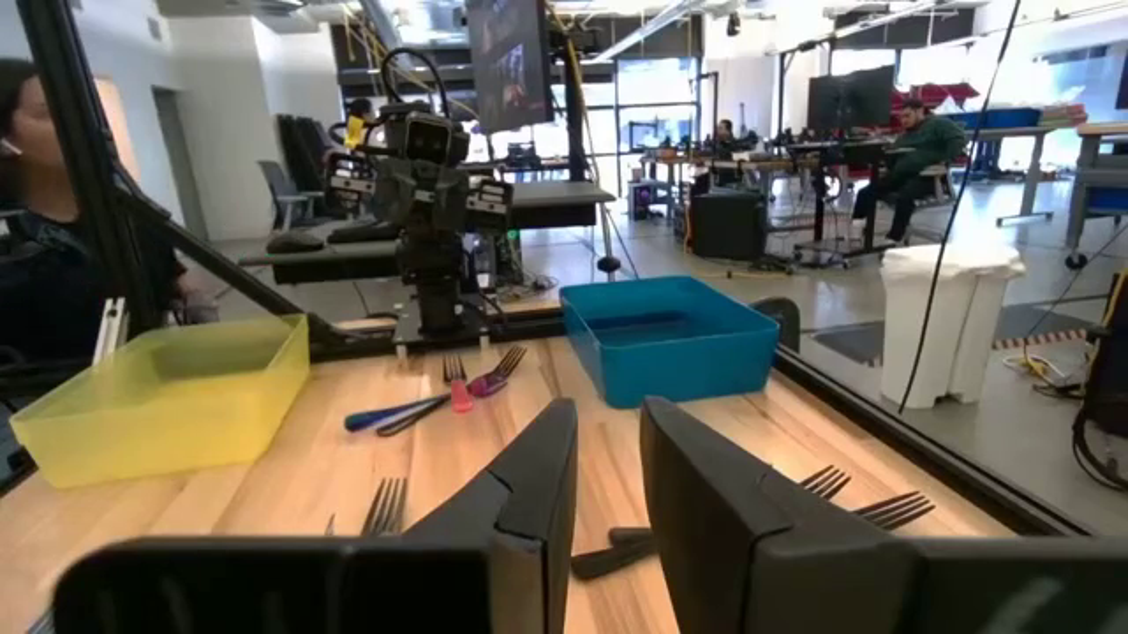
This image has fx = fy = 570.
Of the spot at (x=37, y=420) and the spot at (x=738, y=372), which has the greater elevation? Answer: It's the spot at (x=37, y=420).
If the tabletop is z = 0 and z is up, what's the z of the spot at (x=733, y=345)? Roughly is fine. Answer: Its height is 6 centimeters.
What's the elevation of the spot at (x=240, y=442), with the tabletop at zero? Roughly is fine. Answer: Its height is 2 centimeters.
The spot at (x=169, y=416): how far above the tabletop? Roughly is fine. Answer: Its height is 6 centimeters.
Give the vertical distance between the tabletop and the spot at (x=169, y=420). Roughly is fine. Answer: Its height is 5 centimeters.
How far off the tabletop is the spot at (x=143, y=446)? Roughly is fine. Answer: Its height is 3 centimeters.
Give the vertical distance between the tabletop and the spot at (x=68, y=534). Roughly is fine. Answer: Its height is 0 centimeters.
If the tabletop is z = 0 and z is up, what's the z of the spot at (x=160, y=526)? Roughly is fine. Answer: It's 0 centimeters up.
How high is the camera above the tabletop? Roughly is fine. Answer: The camera is at 24 centimeters.
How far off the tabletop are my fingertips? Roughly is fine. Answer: I'd estimate 19 centimeters.
